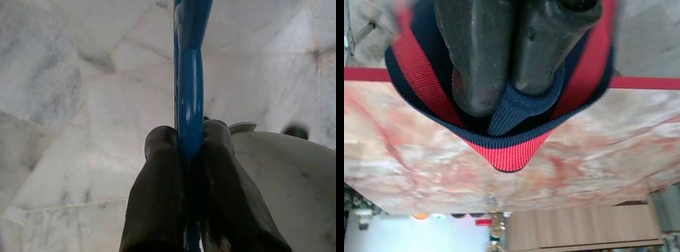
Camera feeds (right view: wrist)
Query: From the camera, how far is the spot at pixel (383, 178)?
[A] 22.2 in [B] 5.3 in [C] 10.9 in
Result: A
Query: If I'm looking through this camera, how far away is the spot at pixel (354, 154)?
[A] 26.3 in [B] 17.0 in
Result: B
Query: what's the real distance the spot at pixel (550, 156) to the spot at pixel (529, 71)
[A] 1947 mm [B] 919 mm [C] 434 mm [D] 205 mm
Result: C
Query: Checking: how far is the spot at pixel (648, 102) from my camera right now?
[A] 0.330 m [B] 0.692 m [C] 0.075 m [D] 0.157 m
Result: A
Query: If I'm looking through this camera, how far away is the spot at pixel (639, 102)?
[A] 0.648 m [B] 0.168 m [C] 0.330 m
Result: C
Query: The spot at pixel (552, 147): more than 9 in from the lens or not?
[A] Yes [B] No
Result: A
